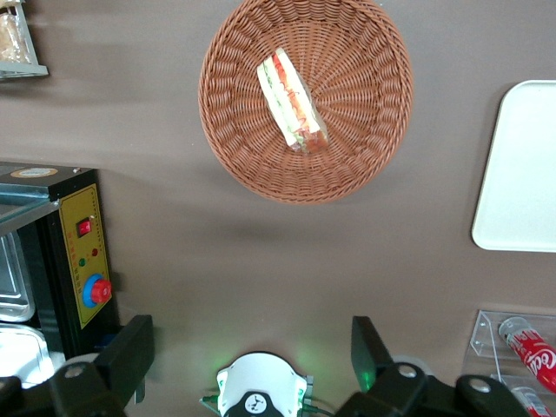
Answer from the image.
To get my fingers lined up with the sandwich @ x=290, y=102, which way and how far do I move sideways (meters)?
right by 0.026 m
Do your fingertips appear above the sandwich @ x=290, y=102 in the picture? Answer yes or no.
no
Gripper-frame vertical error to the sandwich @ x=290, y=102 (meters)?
up by 0.144 m
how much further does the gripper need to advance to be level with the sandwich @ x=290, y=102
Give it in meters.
around 0.282 m
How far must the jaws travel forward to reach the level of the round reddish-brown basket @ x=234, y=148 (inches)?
around 14.8 in
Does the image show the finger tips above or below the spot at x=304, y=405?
above
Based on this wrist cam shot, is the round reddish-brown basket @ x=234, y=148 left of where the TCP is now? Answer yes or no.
yes
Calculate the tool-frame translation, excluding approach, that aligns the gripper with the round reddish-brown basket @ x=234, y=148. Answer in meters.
left by 0.057 m, up by 0.091 m
